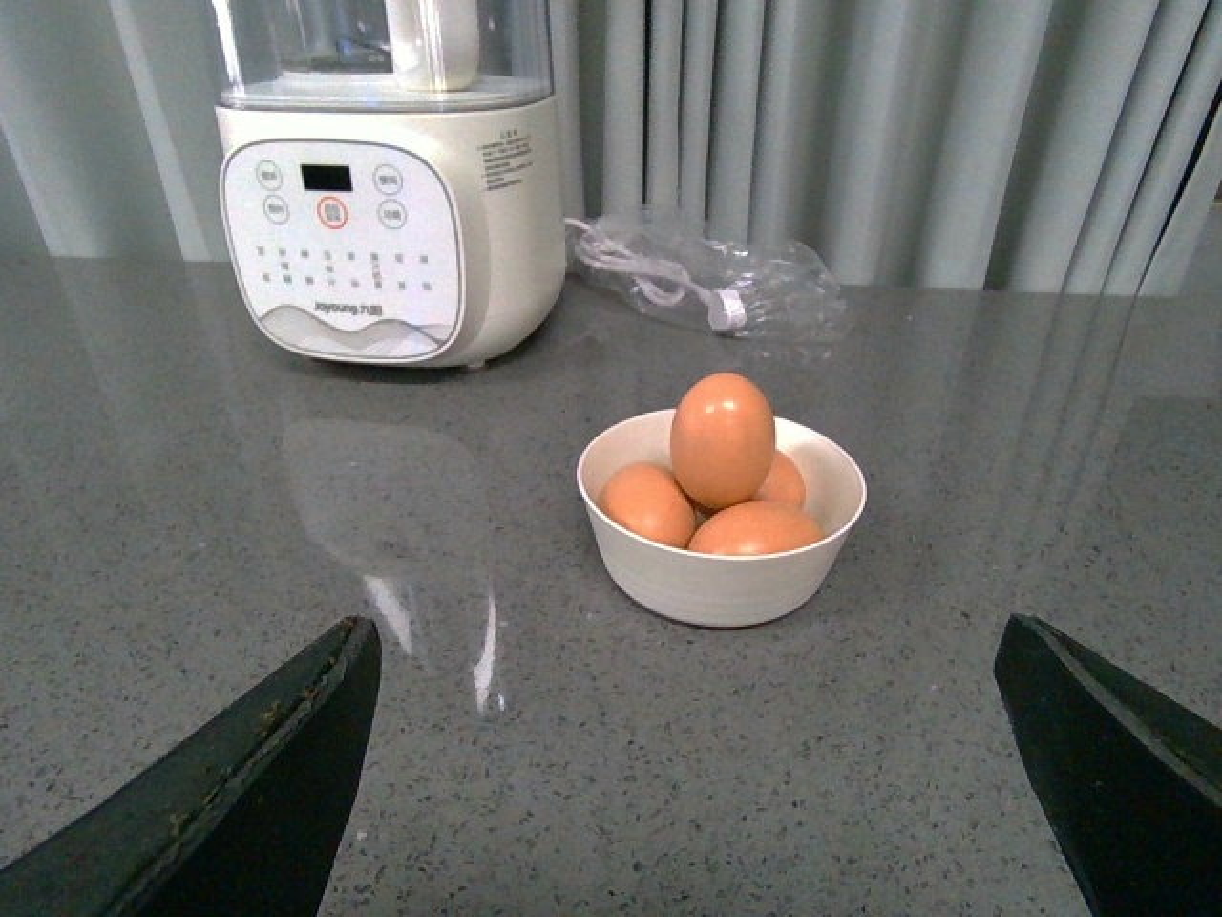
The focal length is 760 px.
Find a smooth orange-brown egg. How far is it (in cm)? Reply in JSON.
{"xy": [757, 526], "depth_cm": 28.9}
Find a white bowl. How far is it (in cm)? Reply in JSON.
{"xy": [707, 591], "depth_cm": 28.2}
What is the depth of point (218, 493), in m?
0.39
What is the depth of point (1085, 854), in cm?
8.5
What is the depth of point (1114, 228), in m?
0.66
